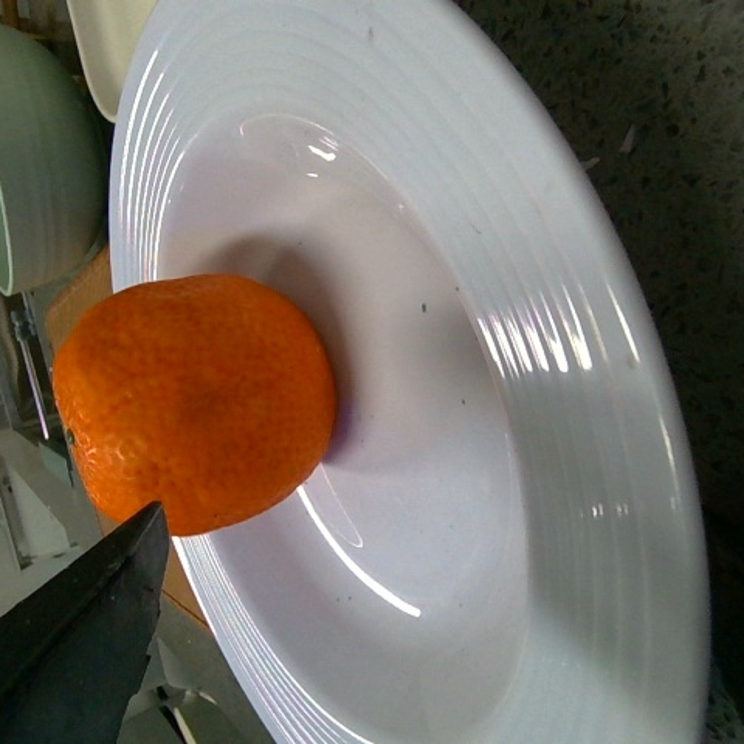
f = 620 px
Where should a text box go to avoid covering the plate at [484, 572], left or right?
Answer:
Left.
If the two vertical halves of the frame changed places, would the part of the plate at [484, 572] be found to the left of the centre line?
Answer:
Yes.
